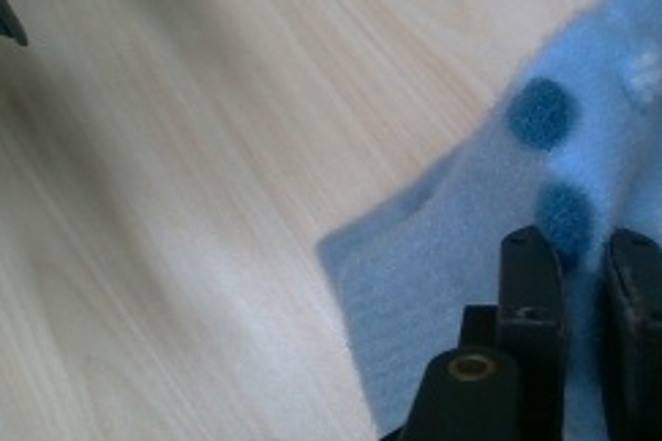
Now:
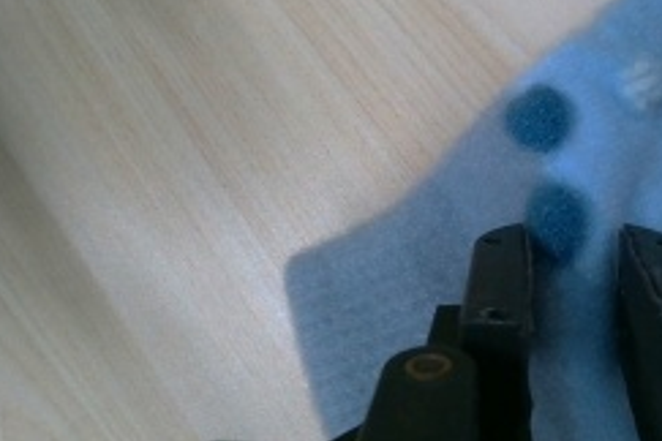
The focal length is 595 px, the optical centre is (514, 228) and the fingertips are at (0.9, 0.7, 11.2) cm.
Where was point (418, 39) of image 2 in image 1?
[411, 79]
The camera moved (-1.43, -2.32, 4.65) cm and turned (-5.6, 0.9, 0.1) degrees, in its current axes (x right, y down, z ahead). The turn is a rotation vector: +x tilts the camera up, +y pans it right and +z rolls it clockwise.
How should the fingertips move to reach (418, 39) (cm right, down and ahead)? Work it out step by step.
In image 1: (411, 79)
Lens distortion: small
With the camera's turn undone = (411, 79) rotated by (5.6, -0.9, -0.1) degrees = (398, 15)
Shift in y = 15 − 39 = -24 px
Pixels from centre = 15 − 228 = -213 px
Depth = (focal length × move down − pixels from centre × move ahead) ÷ shift = (595 × (-2.32) − (-213) × 4.65) ÷ (-24) = (-1380.4 − (-990.45)) ÷ (-24) = -389.95 ÷ (-24) = 16.2 cm
Right of the camera = (x − centre x) × depth ÷ focal length = (418 − 514) × 16.2 ÷ 595 = -2.6 cm
Down from the camera = (y − centre y) × depth ÷ focal length = (39 − 228) × 16.2 ÷ 595 = -5.1 cm
From the fingertips = (right, down, depth) − fingertips = (-2.6, -5.1, 16.2) − (0.9, 0.7, 11.2) = (-3.5, -5.8, 5.0) cm
Is that point where the fingertips would close? no
